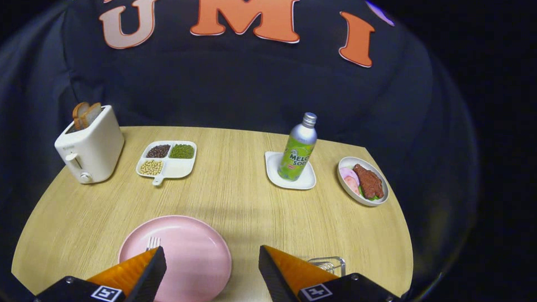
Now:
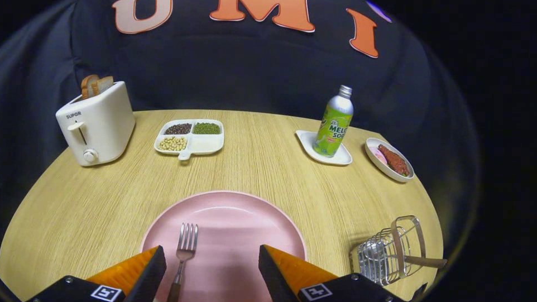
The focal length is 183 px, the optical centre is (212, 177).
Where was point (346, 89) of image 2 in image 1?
[310, 118]
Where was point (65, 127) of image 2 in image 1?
[63, 156]
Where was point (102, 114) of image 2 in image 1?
[92, 145]
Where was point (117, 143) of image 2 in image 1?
[107, 167]
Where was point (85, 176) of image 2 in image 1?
[83, 192]
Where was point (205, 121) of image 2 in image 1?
[183, 142]
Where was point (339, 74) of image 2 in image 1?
[322, 87]
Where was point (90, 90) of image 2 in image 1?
[80, 121]
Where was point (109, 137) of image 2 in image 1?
[99, 162]
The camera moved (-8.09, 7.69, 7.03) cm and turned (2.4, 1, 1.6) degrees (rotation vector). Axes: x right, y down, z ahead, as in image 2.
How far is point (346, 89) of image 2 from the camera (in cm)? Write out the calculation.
Match in image 1: (310, 118)
Lens distortion: too large to triangulate
Depth ≈ 24.7 cm
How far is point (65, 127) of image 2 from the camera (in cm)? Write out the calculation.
Match in image 1: (63, 156)
Lens distortion: too large to triangulate
Depth ≈ 26.0 cm
